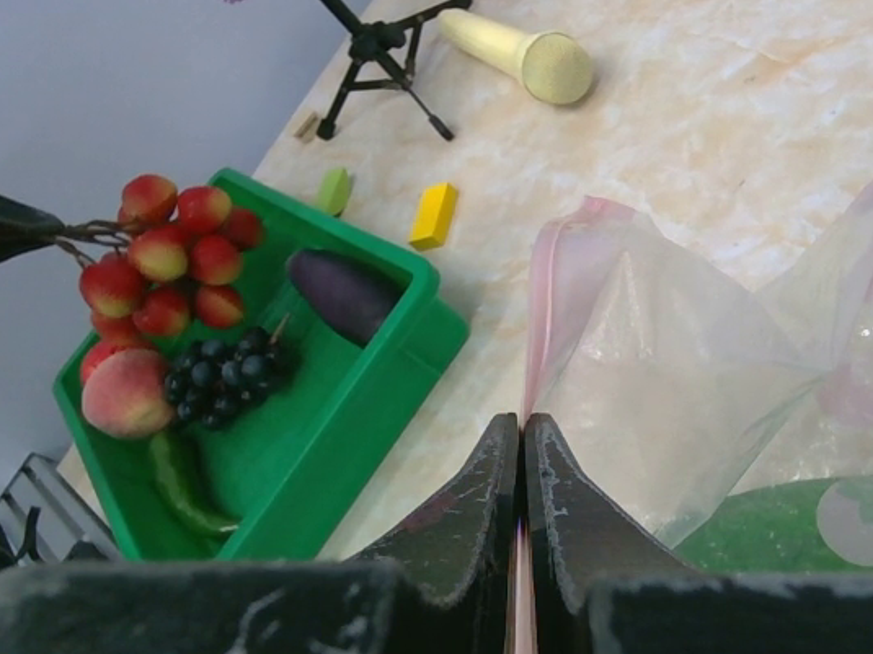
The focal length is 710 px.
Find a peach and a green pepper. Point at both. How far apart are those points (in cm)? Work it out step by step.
Peach: at (128, 408), depth ≈ 52.4 cm
Green pepper: at (209, 522), depth ≈ 46.3 cm
Difference in the image plane ≈ 11.4 cm
Depth difference = 52.4 - 46.3 = 6.1 cm
Total distance = sqrt(difference in the image plane^2 + depth difference^2) = sqrt(11.4^2 + 6.1^2) = 12.9 cm
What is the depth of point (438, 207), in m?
0.512
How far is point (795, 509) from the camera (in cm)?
26.5
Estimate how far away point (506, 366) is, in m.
0.414
